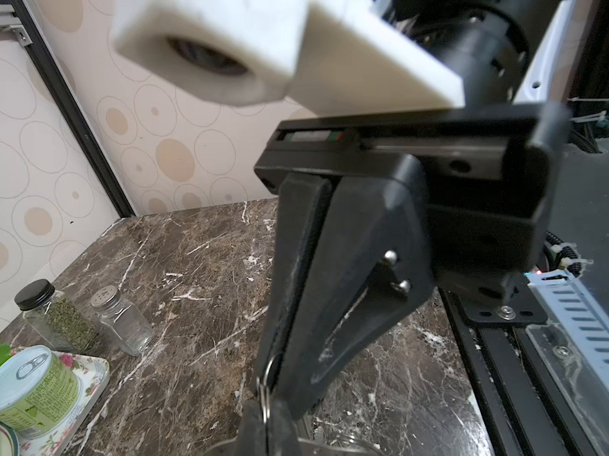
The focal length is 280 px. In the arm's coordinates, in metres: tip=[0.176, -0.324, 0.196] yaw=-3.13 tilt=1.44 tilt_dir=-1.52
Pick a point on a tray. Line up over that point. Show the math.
Tray: at (90, 382)
Spot straight below the gripper: below the picture
Offset right in the picture: about -0.273 m
Offset up in the picture: about 0.168 m
Picture right, in the arm's axes = (cos(yaw), sin(yaw)) = (cos(-3.13), sin(-3.13)) = (-1.000, -0.012)
Picture up, in the arm's axes = (-sin(yaw), cos(yaw)) = (0.012, -1.000)
Move = offset right * picture right + offset up * picture up = -0.273 * (-1.000, -0.012) + 0.168 * (0.012, -1.000) = (0.275, -0.165) m
New position = tip + move = (0.176, -0.324) + (0.275, -0.165) = (0.451, -0.489) m
Length of the move = sqrt(0.275^2 + (-0.165)^2) = 0.321 m
Lined up before the move (within 0.02 m)? 0.321 >= 0.02, so no
